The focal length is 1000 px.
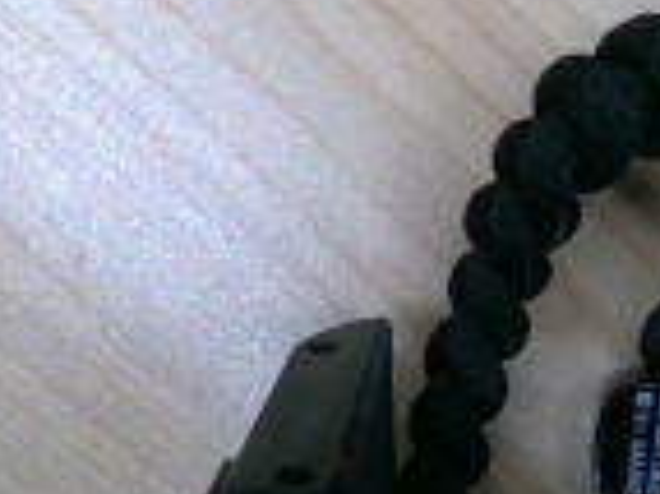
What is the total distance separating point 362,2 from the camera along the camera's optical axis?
10.6 cm

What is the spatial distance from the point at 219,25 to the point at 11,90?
24 mm

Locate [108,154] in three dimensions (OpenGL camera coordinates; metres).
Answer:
(-0.023, 0.009, -0.113)

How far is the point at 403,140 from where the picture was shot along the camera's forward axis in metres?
0.106

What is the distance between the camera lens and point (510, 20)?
10.2 centimetres

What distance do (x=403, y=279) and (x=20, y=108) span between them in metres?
0.045

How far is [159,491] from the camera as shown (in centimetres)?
11.6

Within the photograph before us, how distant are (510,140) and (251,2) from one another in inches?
1.42

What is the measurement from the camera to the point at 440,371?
0.088m

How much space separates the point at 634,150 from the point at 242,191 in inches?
1.77

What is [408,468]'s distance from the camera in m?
0.091

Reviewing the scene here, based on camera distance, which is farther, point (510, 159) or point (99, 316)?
point (99, 316)

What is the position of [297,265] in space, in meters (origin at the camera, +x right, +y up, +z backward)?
(-0.003, -0.002, -0.109)

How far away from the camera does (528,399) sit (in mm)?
105

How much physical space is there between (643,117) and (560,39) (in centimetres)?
2.4

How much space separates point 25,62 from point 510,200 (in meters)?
0.058

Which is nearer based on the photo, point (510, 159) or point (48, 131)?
point (510, 159)

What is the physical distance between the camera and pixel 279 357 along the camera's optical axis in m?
0.111

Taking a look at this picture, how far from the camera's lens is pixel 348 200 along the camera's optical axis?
108 mm

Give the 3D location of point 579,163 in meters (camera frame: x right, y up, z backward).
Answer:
(0.021, 0.007, -0.082)
